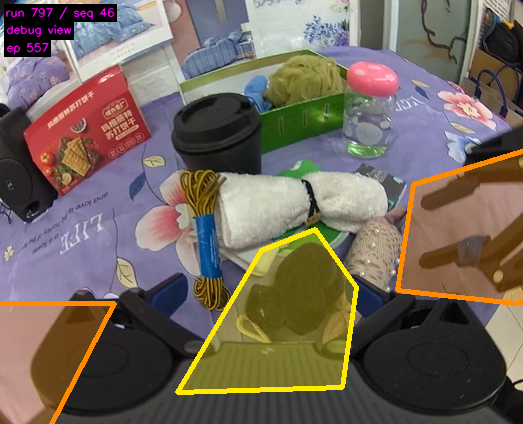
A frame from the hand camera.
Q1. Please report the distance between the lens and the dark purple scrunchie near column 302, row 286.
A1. Approximately 16.6cm.

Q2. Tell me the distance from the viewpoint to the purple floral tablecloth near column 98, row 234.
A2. Approximately 28.3cm.

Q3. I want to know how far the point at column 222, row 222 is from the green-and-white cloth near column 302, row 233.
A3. Approximately 8.9cm.

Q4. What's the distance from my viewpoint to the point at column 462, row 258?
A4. Approximately 12.3cm.

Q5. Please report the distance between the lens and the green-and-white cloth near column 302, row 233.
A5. Approximately 24.2cm.

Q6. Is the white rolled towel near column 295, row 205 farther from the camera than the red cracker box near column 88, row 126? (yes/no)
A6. No.

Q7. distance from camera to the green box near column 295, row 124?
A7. Approximately 32.2cm.

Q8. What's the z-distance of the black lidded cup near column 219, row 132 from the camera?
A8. Approximately 18.8cm.

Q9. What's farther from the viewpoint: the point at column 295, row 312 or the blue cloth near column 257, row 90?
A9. The blue cloth near column 257, row 90.

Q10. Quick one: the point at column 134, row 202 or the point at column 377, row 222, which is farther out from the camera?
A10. The point at column 134, row 202.

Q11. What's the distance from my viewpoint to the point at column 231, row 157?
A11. Approximately 20.3cm.

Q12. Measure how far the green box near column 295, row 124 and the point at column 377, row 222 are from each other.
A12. Approximately 19.0cm.

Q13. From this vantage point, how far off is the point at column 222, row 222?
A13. Approximately 18.9cm.

